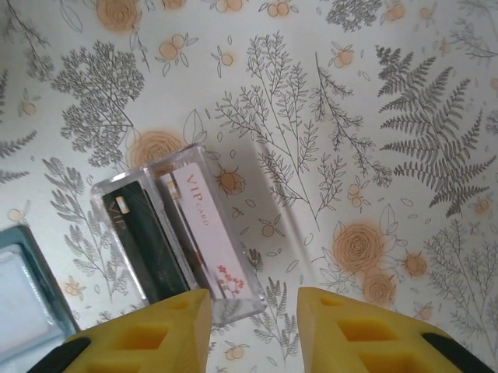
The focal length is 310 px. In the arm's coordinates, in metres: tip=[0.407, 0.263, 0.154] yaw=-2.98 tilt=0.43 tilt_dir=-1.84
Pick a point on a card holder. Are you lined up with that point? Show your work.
Card holder: at (179, 246)
Where the gripper would land: (226, 244)
Offset right in the picture ≈ -0.027 m
Offset up in the picture ≈ -0.002 m
Picture right, in the arm's axes = (cos(yaw), sin(yaw)) = (cos(-2.98), sin(-2.98)) = (-0.987, -0.161)
Picture up, in the arm's axes = (-sin(yaw), cos(yaw)) = (0.161, -0.987)
Move = offset right × picture right + offset up × picture up = -0.027 × (-0.987, -0.161) + (-0.002) × (0.161, -0.987) = (0.026, 0.006) m
Target = tip + move = (0.407, 0.263) + (0.026, 0.006) = (0.433, 0.269) m
Distance to move = √(0.026² + 0.006²) = 0.027 m
Lined up (within 0.02 m)? 0.027 ≥ 0.02, so no
